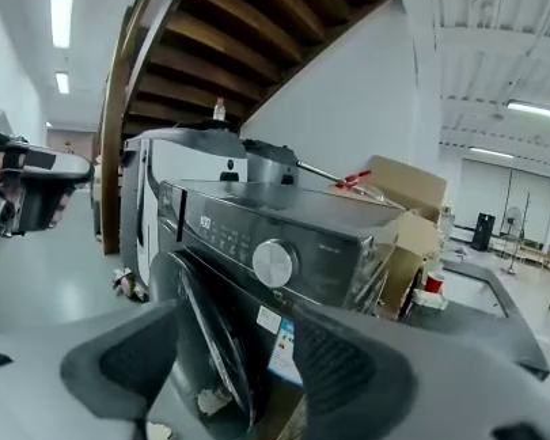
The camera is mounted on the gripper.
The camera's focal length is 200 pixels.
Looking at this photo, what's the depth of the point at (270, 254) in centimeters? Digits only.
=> 28.2
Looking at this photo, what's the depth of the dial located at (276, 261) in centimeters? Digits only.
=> 27.8
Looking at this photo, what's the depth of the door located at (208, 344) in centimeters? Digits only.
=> 31.6
